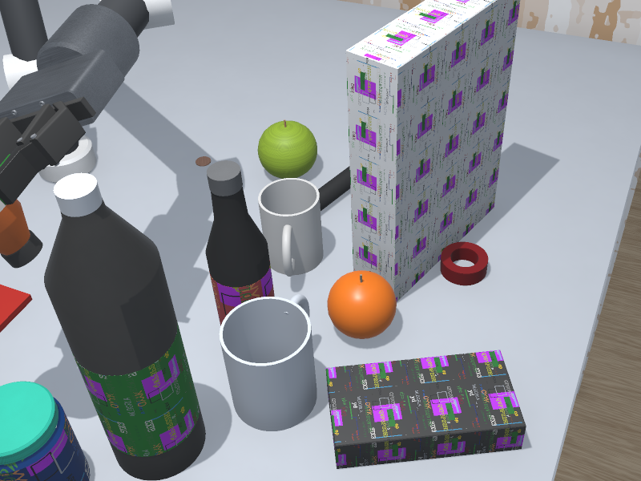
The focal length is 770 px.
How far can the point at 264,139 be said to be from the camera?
1.009 metres

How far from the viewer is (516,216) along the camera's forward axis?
0.963m

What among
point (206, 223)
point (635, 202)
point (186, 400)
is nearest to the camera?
point (186, 400)

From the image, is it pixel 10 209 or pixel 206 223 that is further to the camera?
pixel 206 223

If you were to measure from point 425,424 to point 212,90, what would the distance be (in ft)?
2.365

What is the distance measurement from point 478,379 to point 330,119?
539 mm

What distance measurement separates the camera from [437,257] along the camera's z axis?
2.958ft

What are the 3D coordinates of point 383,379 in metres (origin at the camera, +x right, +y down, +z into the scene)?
(0.060, 0.133, 0.737)

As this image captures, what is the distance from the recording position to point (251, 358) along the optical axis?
78.7 centimetres

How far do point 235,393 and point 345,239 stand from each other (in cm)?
28.6

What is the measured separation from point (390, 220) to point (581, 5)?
2.308ft

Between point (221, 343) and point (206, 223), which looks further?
point (206, 223)

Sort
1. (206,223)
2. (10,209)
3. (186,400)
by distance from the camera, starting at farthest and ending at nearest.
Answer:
1. (206,223)
2. (186,400)
3. (10,209)

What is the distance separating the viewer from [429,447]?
0.700 meters

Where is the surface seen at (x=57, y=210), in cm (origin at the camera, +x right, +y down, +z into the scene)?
(-35.0, -4.0, 102.0)

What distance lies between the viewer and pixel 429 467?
0.707 metres

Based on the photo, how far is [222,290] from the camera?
74.1 cm

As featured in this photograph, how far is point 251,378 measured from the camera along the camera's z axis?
0.693 metres

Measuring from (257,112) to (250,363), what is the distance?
580 mm

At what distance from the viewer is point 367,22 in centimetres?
137.7

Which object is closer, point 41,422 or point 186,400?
point 41,422

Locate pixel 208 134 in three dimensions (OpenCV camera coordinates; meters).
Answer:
(-0.165, -0.157, 1.137)

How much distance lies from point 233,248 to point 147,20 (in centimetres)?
25.0
